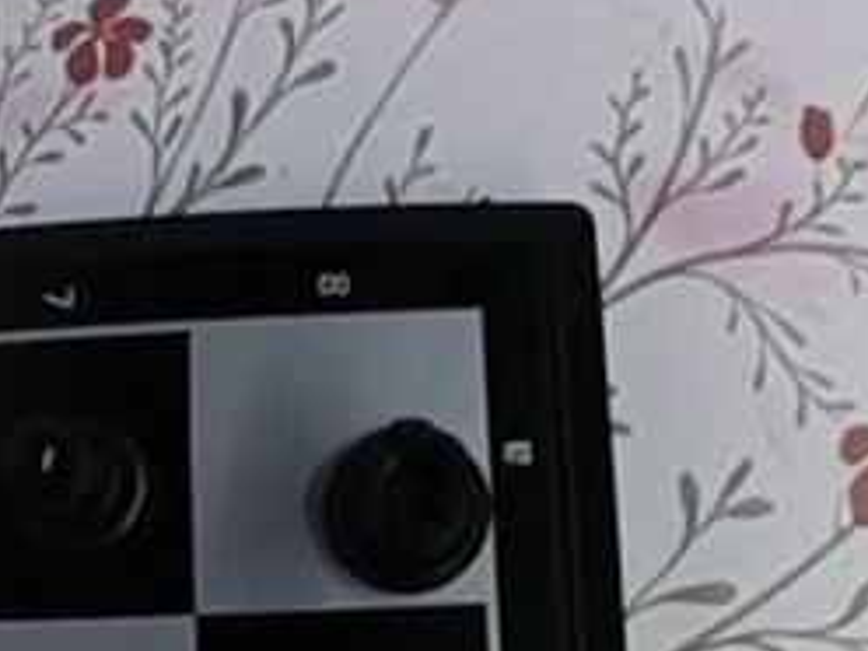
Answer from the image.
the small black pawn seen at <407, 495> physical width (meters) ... 0.02
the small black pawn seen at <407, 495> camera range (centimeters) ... 12
